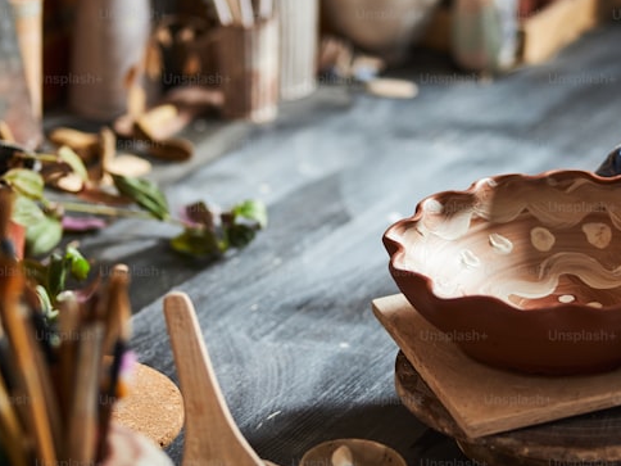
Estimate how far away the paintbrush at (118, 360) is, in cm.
85.5
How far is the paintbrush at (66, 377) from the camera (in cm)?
86.9
